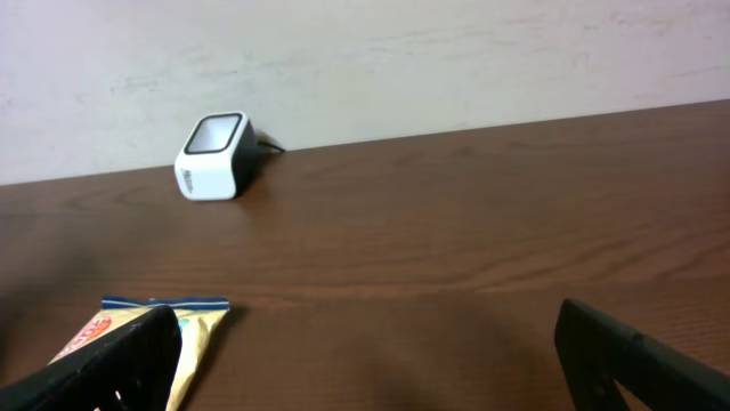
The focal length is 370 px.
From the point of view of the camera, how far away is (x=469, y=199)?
1.392 feet

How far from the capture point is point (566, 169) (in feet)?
1.46

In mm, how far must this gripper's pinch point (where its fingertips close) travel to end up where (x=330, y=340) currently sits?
208

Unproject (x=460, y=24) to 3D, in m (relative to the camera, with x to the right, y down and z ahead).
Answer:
(0.135, -0.246, 0.506)

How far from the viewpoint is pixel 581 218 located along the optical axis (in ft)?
1.20

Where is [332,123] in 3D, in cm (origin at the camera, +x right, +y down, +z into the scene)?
(-4.7, -12.7, 59.1)

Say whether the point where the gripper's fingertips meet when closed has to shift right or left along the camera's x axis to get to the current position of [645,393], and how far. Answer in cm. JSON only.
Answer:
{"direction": "right", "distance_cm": 5.2}

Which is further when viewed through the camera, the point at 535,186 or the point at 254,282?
the point at 535,186

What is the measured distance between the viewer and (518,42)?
0.51m

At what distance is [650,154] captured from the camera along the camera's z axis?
1.469ft

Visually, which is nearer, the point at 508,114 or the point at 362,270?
the point at 362,270

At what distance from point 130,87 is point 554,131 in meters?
0.65

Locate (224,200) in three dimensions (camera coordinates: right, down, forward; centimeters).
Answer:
(-18.9, -0.5, 50.7)

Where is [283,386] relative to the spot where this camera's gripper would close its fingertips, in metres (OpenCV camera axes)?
(-0.055, 0.095, 0.166)

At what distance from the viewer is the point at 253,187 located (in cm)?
52.8

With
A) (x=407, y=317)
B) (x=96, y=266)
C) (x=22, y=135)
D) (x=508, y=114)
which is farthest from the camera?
(x=22, y=135)

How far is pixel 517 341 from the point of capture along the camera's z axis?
0.26 meters

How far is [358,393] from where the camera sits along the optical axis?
24.9 centimetres

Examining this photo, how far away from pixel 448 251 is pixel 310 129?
33.8cm

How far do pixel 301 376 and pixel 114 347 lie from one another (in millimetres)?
216

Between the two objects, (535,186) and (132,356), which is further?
(535,186)

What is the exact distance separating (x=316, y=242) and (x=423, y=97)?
0.30 metres

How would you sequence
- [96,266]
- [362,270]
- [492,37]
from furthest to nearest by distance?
[492,37] → [96,266] → [362,270]

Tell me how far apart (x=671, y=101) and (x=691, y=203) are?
0.916 feet

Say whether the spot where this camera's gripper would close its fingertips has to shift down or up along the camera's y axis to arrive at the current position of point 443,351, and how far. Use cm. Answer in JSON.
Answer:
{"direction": "down", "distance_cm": 7.1}

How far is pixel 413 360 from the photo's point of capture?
264 millimetres

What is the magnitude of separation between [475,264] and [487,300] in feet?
0.14
